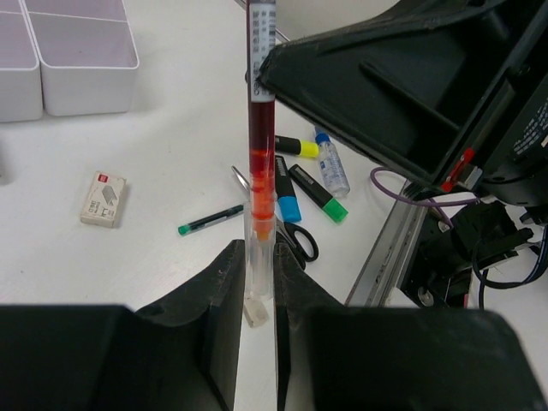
distance the spot at [250, 32] to the spot at [185, 210] (mm):
298
the spot at [185, 210] or the spot at [66, 302] nearer camera:
spot at [66, 302]
larger camera distance the spot at [250, 32] or the spot at [127, 116]:
spot at [127, 116]
more remote of the spot at [458, 248] and the spot at [120, 256]:
spot at [458, 248]
est. distance the spot at [458, 248] to the spot at [120, 256] (mm):
432
